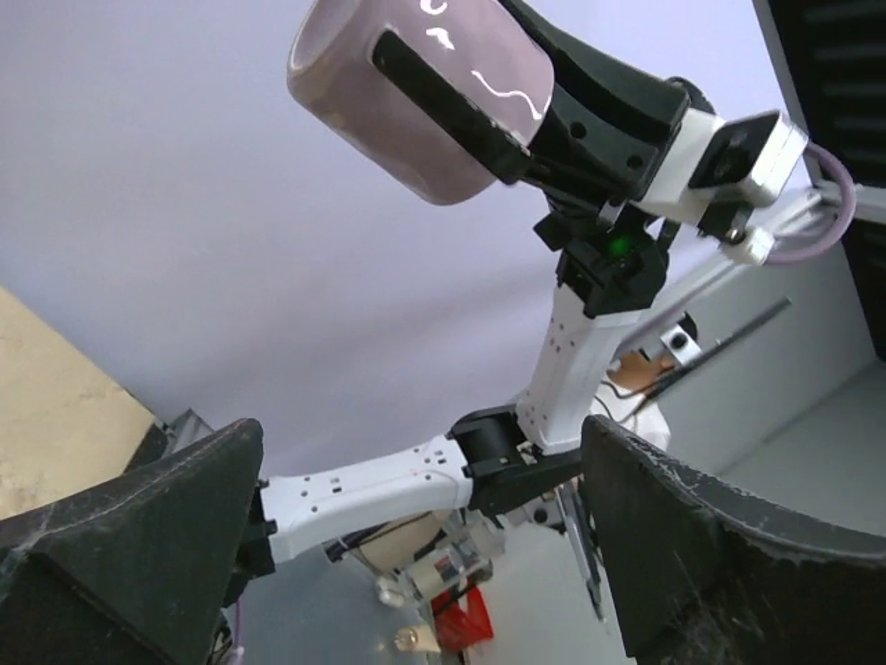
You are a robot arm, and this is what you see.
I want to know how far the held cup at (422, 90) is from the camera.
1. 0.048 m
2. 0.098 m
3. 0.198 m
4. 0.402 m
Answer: 3
